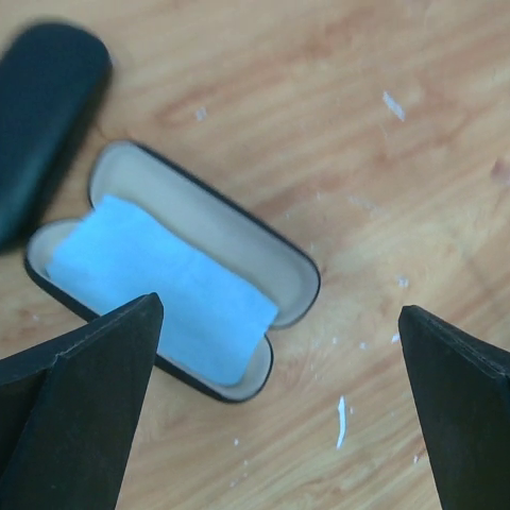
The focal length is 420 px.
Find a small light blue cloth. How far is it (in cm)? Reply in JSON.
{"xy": [119, 255], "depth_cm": 25.9}
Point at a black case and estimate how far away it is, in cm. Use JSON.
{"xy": [9, 153], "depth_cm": 24.0}
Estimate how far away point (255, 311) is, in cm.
27.3
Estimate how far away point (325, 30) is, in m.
0.339
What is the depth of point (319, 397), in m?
0.288
